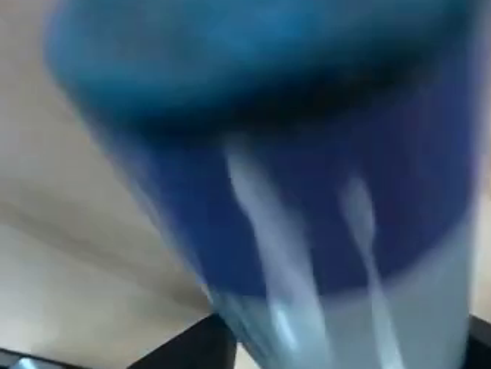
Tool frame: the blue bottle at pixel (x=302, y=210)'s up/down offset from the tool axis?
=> Up 3.9 cm.
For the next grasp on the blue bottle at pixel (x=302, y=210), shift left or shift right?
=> Left.
